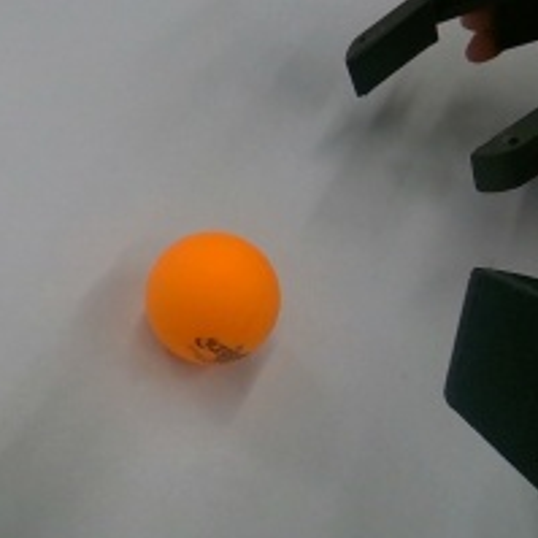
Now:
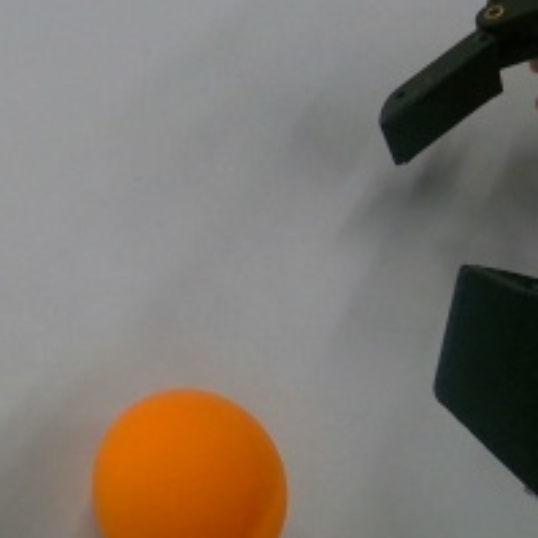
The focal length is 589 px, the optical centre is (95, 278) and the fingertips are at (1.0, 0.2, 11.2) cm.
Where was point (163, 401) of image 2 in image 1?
[195, 238]
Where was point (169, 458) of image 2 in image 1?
[203, 265]
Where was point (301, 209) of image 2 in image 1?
[284, 133]
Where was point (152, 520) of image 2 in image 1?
[193, 304]
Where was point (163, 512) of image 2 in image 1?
[200, 298]
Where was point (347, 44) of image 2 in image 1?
[321, 11]
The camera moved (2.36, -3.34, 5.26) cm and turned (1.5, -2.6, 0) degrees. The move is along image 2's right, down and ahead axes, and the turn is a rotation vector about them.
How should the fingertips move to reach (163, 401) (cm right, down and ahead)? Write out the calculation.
In image 1: (195, 238)
Lens distortion: small
Corrected for the turn = (195, 238) rotated by (-1.5, 2.6, 0) degrees = (223, 253)
Parallax in y = 253 − 401 = -148 px
Pixels from centre = 253 − 278 = -25 px
Depth = (focal length × move down − pixels from centre × move ahead) ÷ parallax = (589 × (-3.34) − (-25) × 5.26) ÷ (-148) = (-1967.26 − (-131.5)) ÷ (-148) = -1835.76 ÷ (-148) = 12.4 cm
Right of the camera = (x − centre x) × depth ÷ focal length = (163 − 95) × 12.4 ÷ 589 = 1.4 cm
Down from the camera = (y − centre y) × depth ÷ focal length = (401 − 278) × 12.4 ÷ 589 = 2.6 cm
From the fingertips = (right, down, depth) − fingertips = (1.4, 2.6, 12.4) − (1.0, 0.2, 11.2) = (0.4, 2.4, 1.2) cm
Between the fingers? no
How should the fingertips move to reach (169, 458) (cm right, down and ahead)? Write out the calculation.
In image 1: (203, 265)
Lens distortion: small
Corrected for the turn = (203, 265) rotated by (-1.5, 2.6, 0) degrees = (231, 280)
Parallax in y = 280 − 458 = -178 px
Pixels from centre = 280 − 278 = 2 px
Depth = (focal length × move down − pixels from centre × move ahead) ÷ parallax = (589 × (-3.34) − 2 × 5.26) ÷ (-178) = (-1967.26 − 10.52) ÷ (-178) = -1977.78 ÷ (-178) = 11.1 cm
Right of the camera = (x − centre x) × depth ÷ focal length = (169 − 95) × 11.1 ÷ 589 = 1.4 cm
Down from the camera = (y − centre y) × depth ÷ focal length = (458 − 278) × 11.1 ÷ 589 = 3.4 cm
From the fingertips = (right, down, depth) − fingertips = (1.4, 3.4, 11.1) − (1.0, 0.2, 11.2) = (0.4, 3.2, -0.1) cm
Between the fingers? no
